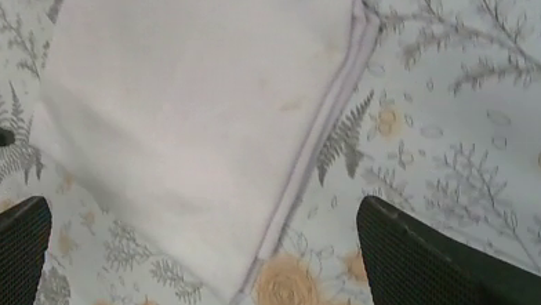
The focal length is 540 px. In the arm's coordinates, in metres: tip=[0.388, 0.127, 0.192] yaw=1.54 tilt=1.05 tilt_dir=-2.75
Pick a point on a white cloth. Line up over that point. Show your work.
White cloth: pixel (204, 66)
Where the gripper would land: (398, 184)
Gap right in the image ≈ -0.116 m
Gap up in the image ≈ 0.072 m
Image right, in the arm's axes = (cos(yaw), sin(yaw)) = (cos(1.54), sin(1.54)) = (0.031, 1.000)
Image up, in the arm's axes = (-sin(yaw), cos(yaw)) = (-1.000, 0.031)
Move = gap right * image right + gap up * image up = -0.116 * (0.031, 1.000) + 0.072 * (-1.000, 0.031) = (-0.076, -0.114) m
Target = tip + move = (0.388, 0.127) + (-0.076, -0.114) = (0.312, 0.013) m
Distance to move = sqrt((-0.076)^2 + (-0.114)^2) = 0.137 m
Lined up already (within 0.02 m)? 0.137 >= 0.02, so no
